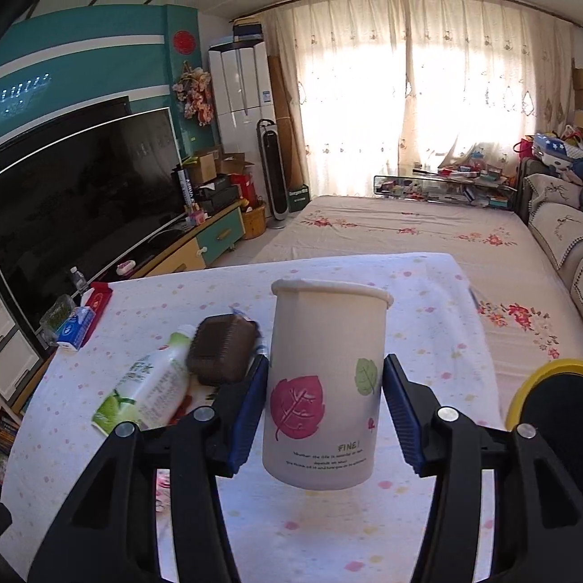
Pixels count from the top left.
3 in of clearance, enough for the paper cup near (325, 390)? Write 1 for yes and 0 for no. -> 1
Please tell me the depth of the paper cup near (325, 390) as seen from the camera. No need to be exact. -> 4 in.
